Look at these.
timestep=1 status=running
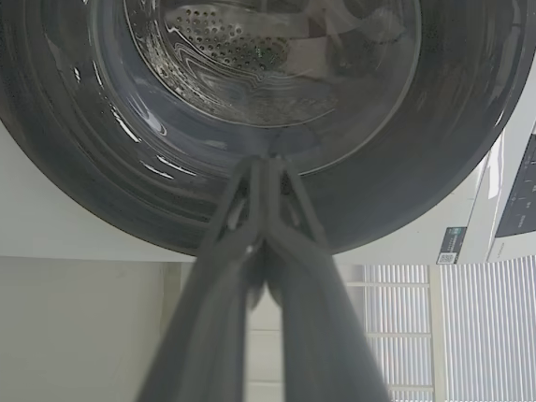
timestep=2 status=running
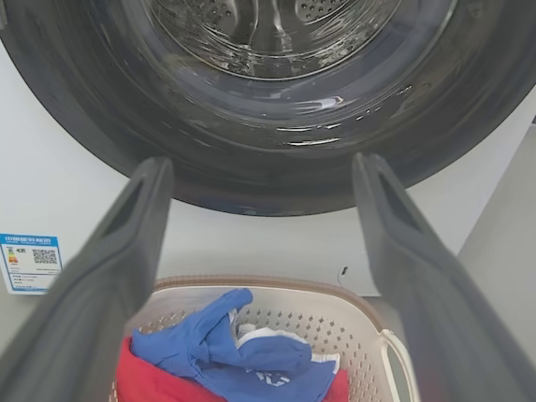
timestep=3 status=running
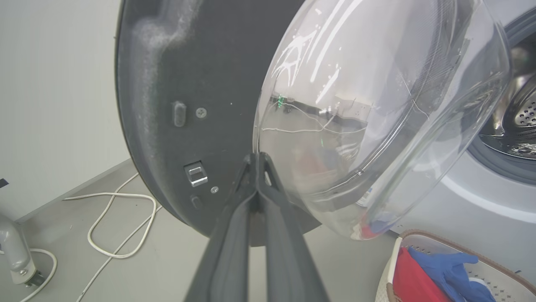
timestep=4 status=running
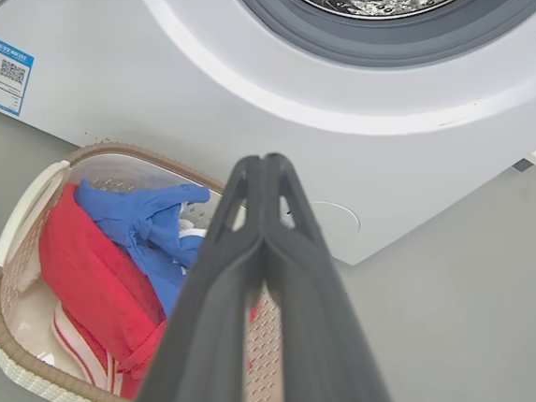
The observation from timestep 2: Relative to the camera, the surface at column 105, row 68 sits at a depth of 39.9cm.
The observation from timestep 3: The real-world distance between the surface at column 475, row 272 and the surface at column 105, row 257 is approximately 94.9cm.
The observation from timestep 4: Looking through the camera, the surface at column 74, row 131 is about 57.6cm away.
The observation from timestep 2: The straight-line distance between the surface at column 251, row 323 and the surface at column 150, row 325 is 12.3cm.
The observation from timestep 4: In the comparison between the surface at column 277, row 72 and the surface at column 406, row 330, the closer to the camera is the surface at column 277, row 72.
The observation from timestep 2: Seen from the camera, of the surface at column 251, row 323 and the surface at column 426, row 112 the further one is the surface at column 251, row 323.
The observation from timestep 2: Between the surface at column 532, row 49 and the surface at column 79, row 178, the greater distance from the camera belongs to the surface at column 79, row 178.
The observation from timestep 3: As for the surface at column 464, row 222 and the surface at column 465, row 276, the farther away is the surface at column 464, row 222.
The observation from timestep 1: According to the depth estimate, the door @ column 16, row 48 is 39.5cm from the camera.
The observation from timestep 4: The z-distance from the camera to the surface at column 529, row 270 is 107.9cm.
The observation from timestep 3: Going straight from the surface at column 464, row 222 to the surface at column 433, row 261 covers 15.7cm.
